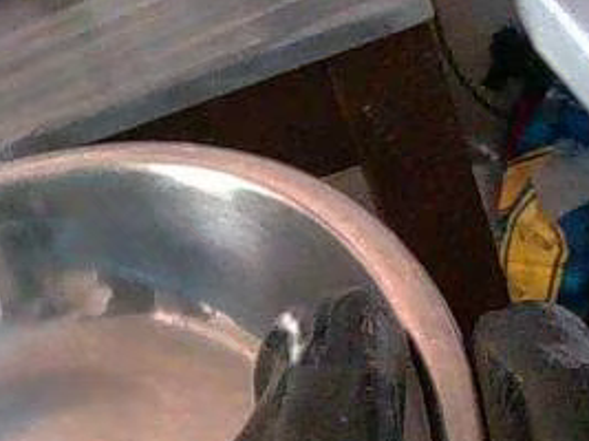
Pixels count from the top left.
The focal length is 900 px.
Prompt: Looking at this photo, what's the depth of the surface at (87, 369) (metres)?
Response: 0.176 m

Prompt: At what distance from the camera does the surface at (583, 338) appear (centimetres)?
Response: 8.6 cm

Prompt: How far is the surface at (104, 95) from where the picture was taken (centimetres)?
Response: 50.1 cm

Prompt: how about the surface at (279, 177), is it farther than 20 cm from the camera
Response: no

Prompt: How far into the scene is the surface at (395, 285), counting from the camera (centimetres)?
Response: 11.2 cm

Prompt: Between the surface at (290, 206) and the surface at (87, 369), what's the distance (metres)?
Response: 0.063 m

